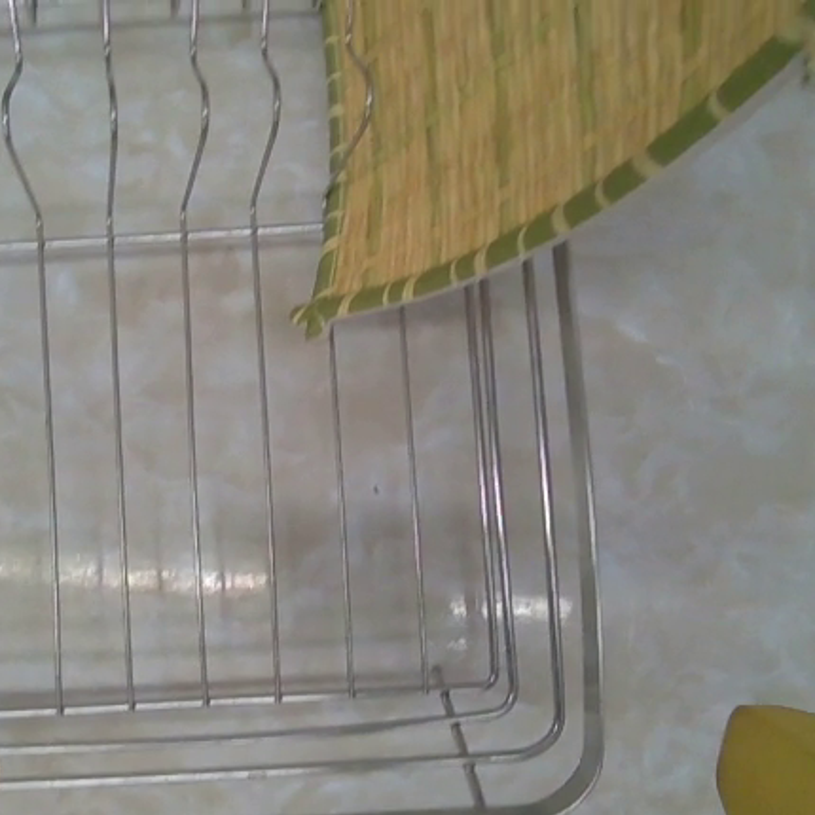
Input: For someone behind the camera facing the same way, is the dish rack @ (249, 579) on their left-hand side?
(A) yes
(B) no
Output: A
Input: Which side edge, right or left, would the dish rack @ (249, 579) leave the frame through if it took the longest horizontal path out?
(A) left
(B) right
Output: B
